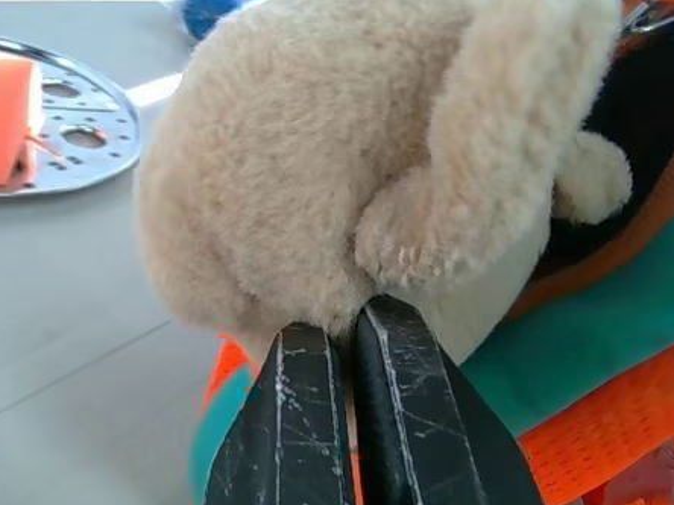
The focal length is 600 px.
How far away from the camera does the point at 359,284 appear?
0.290 ft

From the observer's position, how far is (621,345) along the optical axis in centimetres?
11.2

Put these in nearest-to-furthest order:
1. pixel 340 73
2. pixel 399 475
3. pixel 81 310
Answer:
pixel 399 475 → pixel 340 73 → pixel 81 310

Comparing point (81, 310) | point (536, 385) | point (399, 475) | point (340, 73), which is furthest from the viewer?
point (81, 310)

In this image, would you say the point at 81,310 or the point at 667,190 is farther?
the point at 81,310

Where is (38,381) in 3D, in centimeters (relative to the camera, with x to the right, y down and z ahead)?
(-13.7, 5.9, 26.1)

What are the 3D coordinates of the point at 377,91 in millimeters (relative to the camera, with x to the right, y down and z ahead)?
(5, -23, 87)

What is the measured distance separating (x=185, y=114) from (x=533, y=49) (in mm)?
49

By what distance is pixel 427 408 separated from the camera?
0.214ft

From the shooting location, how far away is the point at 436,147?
0.082 meters

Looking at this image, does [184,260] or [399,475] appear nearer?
[399,475]

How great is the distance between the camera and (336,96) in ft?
0.285

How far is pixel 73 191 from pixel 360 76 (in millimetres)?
345

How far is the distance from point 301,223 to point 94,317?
0.825 feet

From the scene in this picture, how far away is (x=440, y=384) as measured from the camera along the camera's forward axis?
0.068m

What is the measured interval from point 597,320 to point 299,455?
0.252 ft

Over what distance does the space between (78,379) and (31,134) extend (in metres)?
0.187

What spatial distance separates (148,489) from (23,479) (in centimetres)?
4.9

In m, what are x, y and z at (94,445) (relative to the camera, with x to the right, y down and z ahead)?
(-0.104, 0.083, 0.244)

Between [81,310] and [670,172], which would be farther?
[81,310]

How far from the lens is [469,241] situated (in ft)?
0.270

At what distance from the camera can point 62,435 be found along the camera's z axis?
242mm

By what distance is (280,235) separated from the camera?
0.291ft
